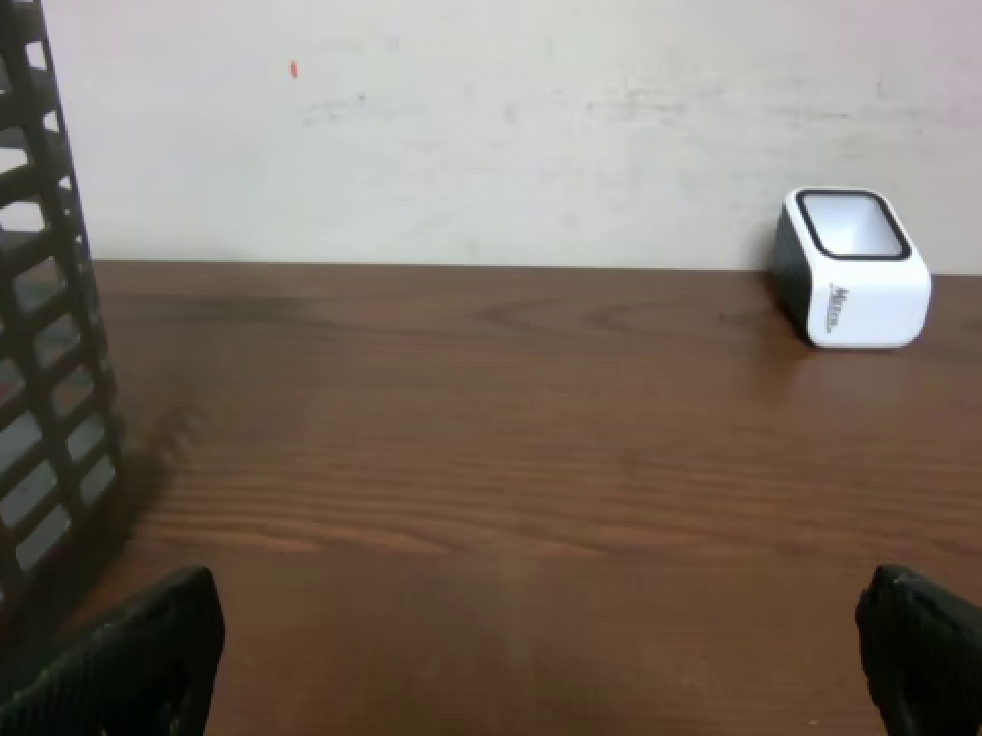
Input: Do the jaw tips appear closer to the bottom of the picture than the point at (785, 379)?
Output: Yes.
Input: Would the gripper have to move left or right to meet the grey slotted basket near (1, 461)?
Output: Easy: left.
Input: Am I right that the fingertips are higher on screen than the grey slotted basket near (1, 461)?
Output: No.
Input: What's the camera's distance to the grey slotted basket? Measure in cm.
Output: The grey slotted basket sits about 23.7 centimeters away.
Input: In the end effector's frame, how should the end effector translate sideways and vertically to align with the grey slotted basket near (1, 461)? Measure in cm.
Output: Move the gripper 19.2 centimeters left and 6.2 centimeters down.
